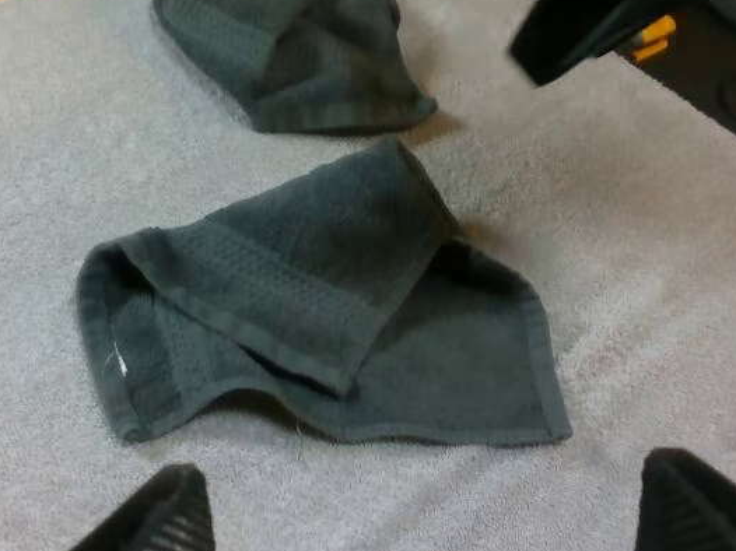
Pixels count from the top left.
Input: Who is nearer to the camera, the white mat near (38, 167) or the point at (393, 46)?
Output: the white mat near (38, 167)
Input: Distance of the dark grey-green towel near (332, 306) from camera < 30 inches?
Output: yes
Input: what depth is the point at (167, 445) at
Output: roughly 17.3 inches
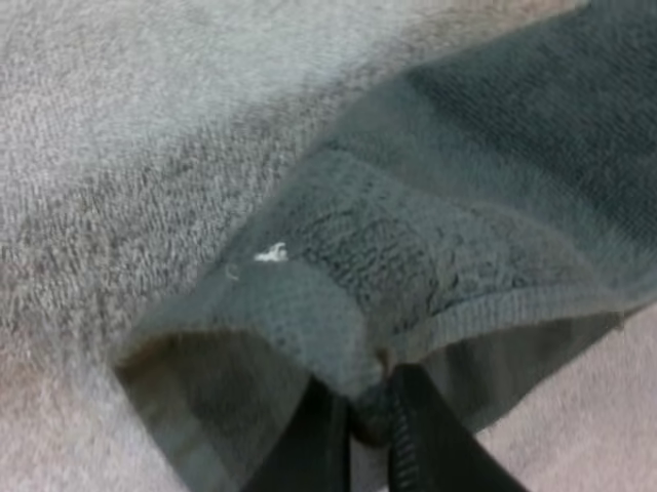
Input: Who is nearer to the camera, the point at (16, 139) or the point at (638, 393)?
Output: the point at (16, 139)
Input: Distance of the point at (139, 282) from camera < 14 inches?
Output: yes
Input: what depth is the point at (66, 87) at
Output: roughly 9.3 inches
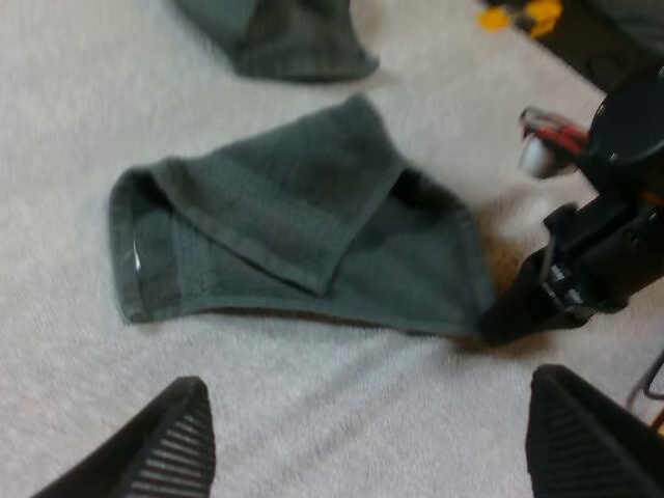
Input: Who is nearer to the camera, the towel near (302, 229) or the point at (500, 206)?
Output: the towel near (302, 229)
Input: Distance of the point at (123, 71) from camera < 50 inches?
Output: yes
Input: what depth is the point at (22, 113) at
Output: roughly 19.2 inches
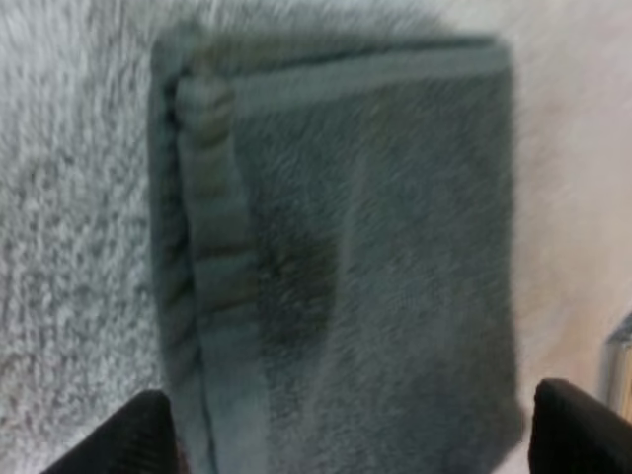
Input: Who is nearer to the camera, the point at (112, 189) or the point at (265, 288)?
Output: the point at (112, 189)
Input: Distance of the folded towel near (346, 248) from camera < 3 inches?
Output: no
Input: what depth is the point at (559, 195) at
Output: roughly 11.9 inches
